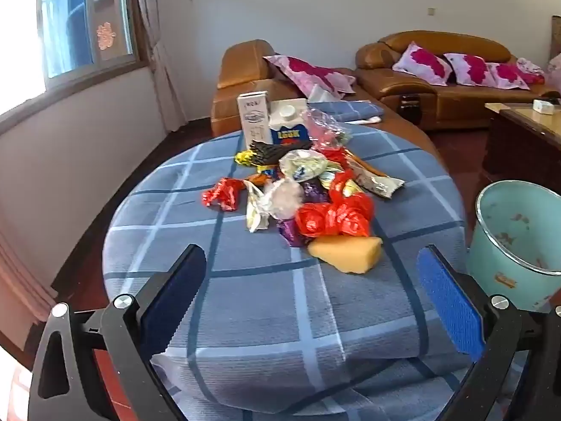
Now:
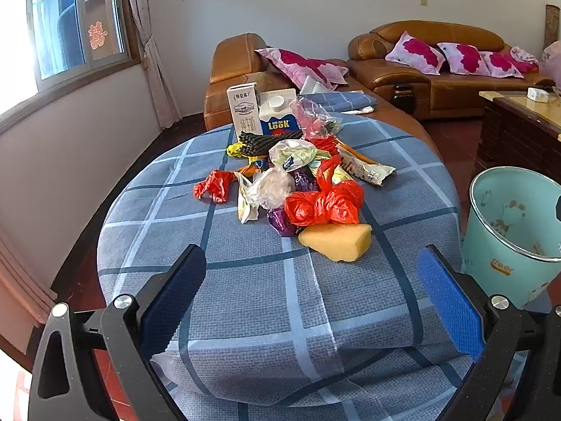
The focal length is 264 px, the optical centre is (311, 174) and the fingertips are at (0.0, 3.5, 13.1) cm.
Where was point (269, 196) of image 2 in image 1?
[281, 206]
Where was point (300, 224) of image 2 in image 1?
[310, 235]
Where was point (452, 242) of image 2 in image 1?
[458, 255]
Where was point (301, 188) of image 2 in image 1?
[311, 199]
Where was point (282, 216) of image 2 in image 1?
[293, 226]
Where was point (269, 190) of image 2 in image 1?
[280, 201]
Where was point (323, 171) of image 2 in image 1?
[335, 184]
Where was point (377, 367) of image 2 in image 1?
[381, 377]
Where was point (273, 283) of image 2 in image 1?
[282, 292]
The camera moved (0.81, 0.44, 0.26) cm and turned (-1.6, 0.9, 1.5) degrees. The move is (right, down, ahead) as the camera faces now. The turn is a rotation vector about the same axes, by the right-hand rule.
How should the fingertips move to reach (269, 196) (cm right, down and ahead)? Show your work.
Same point in image 1: (281, 206)
Lens distortion: small
Without the rotation = (281, 206) rotated by (1.6, -0.9, -1.5) degrees = (278, 199)
Disparity in x = 278 - 269 = 9 px, too small to triangulate
Depth ≈ 28.2 cm
Right of the camera = (x - centre x) * depth / focal length = (269 - 311) * 28.2 / 264 = -4.5 cm
Down from the camera = (y - centre y) * depth / focal length = (196 - 174) * 28.2 / 264 = 2.4 cm
Offset = (right, down, depth) - fingertips = (-4.5, 2.4, 28.2) - (0.0, 3.5, 13.1) = (-4.5, -1.1, 15.1) cm
Between the fingers? no
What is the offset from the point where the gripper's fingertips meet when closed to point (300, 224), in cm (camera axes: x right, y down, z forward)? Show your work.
Same point in image 1: (310, 235)
Lens distortion: small
Without the rotation = (310, 235) rotated by (1.6, -0.9, -1.5) degrees = (307, 227)
Disparity in x = 307 - 300 = 7 px, too small to triangulate
Depth ≈ 27.3 cm
Right of the camera = (x - centre x) * depth / focal length = (300 - 311) * 27.3 / 264 = -1.1 cm
Down from the camera = (y - centre y) * depth / focal length = (224 - 174) * 27.3 / 264 = 5.2 cm
Offset = (right, down, depth) - fingertips = (-1.1, 5.2, 27.3) - (0.0, 3.5, 13.1) = (-1.1, 1.7, 14.2) cm
Between the fingers? no
